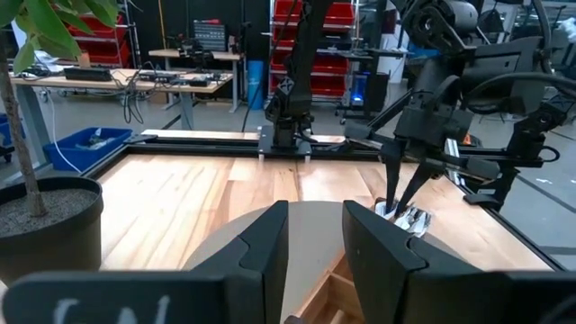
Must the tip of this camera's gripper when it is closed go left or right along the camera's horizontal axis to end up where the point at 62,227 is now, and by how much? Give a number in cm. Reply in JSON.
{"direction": "left", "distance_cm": 23.1}

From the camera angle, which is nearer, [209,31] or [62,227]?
[62,227]

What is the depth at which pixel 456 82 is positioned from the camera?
0.331 metres

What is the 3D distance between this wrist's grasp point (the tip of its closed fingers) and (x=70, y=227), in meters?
0.293

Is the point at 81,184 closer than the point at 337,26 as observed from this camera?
Yes

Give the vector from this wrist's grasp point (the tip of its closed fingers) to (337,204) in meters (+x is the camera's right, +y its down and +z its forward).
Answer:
(0.072, 0.052, 0.402)

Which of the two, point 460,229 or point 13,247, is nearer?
point 13,247

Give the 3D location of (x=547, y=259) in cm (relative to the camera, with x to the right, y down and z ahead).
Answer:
(36.5, 13.5, 40.9)

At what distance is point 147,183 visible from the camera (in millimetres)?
553

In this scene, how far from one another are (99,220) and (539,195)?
10.105 feet

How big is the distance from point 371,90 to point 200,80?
93.69 inches

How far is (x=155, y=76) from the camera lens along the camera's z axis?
2.003m

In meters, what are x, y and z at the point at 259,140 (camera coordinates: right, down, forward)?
(-0.077, -0.059, 0.729)

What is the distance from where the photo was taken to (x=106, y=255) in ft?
1.225

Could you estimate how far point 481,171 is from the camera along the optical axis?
1.065 feet

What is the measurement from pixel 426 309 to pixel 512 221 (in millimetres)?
2516

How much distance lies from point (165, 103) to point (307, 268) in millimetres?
3961

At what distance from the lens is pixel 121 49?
366.1cm

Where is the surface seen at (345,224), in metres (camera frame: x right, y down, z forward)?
(0.019, 0.020, 0.099)

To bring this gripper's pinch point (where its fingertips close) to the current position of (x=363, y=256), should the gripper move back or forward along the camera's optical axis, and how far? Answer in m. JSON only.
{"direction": "back", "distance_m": 0.026}

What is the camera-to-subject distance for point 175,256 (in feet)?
1.240

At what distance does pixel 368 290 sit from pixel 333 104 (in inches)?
172.76

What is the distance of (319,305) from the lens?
0.286 meters

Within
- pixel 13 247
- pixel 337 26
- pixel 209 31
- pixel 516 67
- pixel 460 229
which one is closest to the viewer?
pixel 13 247

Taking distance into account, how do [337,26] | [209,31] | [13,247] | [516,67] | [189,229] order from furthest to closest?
[337,26] > [209,31] > [189,229] > [516,67] > [13,247]

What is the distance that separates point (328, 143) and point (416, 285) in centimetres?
70.8

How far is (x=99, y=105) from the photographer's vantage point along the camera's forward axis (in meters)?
3.765
